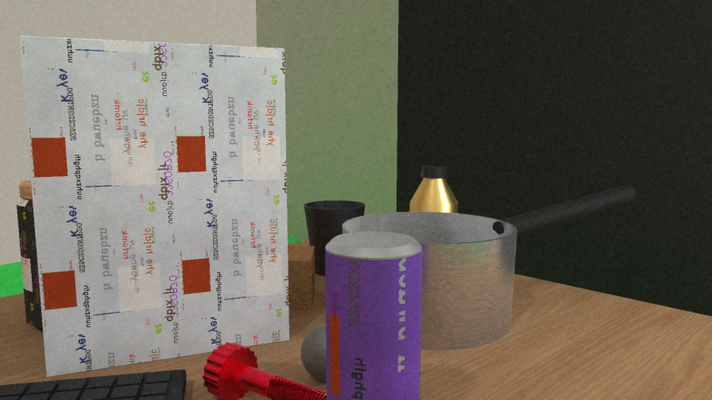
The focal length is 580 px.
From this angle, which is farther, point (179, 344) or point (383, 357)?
point (179, 344)

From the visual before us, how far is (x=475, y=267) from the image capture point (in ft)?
1.62

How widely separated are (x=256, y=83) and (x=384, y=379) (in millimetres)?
280

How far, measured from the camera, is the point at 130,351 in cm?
46.8

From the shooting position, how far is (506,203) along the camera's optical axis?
3.084 feet

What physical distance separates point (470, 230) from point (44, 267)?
0.41 meters

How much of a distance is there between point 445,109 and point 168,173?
0.64m

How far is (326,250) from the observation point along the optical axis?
0.31 m

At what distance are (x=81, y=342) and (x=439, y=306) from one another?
29.1cm

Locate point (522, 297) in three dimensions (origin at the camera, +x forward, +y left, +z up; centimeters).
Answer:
(64.8, -18.8, -11.0)

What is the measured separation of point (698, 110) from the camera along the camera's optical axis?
0.73 m

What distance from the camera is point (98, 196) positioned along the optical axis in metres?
0.44

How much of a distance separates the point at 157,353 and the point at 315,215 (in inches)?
11.29

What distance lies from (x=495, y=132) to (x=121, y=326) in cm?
67.0

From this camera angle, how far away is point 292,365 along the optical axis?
46.9 centimetres

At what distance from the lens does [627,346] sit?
50.8cm

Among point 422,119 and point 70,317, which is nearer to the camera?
point 70,317

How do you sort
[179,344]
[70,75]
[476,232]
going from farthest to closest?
[476,232] → [179,344] → [70,75]

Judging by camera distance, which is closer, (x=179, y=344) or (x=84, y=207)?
(x=84, y=207)

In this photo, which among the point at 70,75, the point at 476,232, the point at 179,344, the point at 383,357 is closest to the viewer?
the point at 383,357

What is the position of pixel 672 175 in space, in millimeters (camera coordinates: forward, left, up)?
(756, -416, 33)

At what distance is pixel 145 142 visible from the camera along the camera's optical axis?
45.2 centimetres

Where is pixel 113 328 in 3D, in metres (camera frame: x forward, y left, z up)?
(0.461, 0.194, -0.103)
